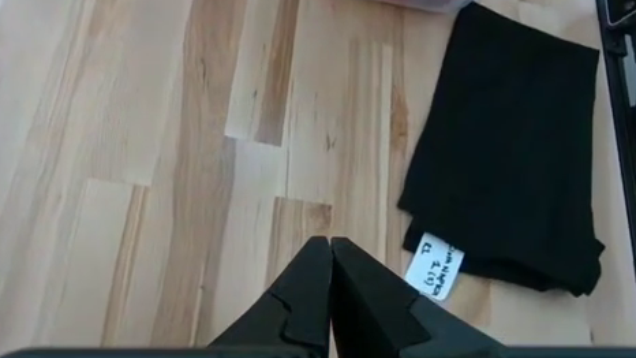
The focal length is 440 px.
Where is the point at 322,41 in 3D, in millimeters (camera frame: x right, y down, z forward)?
(4, -117, 378)

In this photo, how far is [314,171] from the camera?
1.121 ft

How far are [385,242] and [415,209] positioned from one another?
0.036 meters

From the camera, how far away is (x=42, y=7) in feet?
1.058

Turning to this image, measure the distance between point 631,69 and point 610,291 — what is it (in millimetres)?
233

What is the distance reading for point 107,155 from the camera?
30.4 cm

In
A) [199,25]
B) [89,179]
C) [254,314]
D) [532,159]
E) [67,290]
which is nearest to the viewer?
[254,314]

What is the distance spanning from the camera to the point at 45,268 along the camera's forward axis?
273mm

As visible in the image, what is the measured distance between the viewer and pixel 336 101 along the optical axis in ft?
1.196

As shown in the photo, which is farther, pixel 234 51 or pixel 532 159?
pixel 532 159

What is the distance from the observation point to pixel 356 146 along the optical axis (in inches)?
14.06

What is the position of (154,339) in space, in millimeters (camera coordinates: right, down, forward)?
(-105, 103, 278)

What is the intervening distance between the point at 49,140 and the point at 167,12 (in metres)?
0.134

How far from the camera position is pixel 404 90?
385 millimetres

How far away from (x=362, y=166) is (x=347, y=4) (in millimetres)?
151

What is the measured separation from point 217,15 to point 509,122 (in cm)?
26.6

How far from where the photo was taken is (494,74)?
40.6cm

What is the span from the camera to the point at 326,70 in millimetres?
371

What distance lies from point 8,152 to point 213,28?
0.577 ft

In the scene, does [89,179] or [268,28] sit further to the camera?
[268,28]

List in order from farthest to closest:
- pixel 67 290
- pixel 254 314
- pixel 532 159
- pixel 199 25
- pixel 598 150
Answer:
pixel 598 150
pixel 532 159
pixel 199 25
pixel 67 290
pixel 254 314

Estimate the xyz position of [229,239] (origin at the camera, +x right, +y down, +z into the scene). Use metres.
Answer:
(-0.062, 0.043, 0.310)
